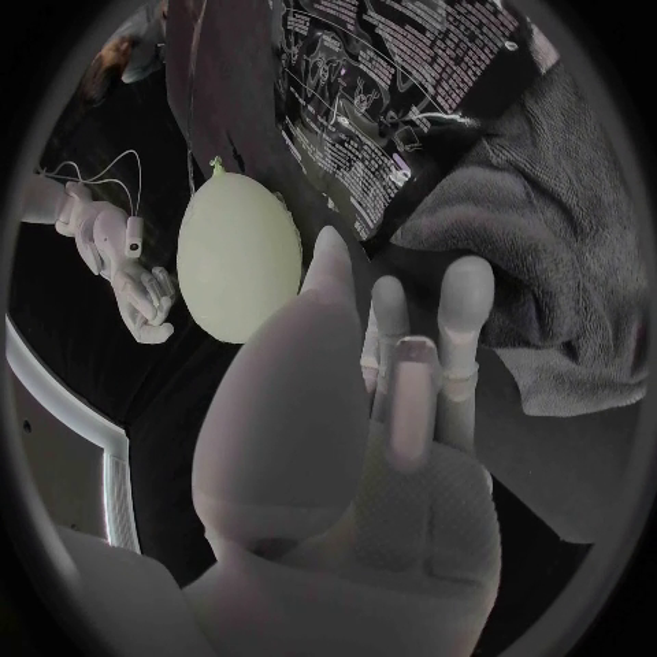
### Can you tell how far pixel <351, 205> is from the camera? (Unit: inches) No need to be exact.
5

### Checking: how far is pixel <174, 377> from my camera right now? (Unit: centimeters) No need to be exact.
98

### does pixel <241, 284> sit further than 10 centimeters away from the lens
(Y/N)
Y

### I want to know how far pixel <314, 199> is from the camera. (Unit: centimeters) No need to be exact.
17

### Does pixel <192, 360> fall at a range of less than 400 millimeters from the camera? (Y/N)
N

